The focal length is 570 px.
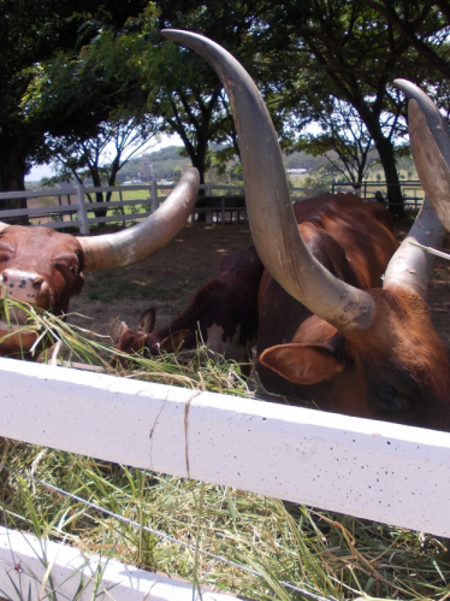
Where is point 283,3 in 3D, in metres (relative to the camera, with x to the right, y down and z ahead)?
(0.93, -4.71, 9.20)

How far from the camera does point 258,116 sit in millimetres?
2003

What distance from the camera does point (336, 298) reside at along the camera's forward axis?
2426 mm

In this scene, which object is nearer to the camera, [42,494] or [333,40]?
[42,494]

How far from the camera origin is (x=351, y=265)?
415 centimetres

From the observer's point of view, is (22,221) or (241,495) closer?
(241,495)

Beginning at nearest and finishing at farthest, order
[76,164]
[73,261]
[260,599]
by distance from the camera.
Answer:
[260,599] < [73,261] < [76,164]

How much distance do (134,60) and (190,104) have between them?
16.5 m

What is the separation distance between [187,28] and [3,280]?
837 centimetres

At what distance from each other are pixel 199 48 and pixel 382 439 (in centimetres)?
177

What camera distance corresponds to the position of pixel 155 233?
393 cm

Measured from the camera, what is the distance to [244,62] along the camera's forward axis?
31.7 feet

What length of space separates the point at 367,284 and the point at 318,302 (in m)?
2.19

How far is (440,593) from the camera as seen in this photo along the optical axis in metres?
1.87

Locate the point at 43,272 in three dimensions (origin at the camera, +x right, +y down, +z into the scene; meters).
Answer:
(-1.02, -0.16, 3.25)

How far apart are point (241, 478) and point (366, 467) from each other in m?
0.30

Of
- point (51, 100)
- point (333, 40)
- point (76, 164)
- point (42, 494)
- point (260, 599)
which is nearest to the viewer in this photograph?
point (260, 599)

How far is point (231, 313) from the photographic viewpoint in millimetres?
4327

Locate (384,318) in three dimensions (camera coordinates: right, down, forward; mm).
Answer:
(713, 81, 2563)

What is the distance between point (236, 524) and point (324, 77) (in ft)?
67.3

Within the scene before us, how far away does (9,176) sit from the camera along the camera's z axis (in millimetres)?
17448

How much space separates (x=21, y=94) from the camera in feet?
48.1

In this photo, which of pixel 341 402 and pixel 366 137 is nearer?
pixel 341 402
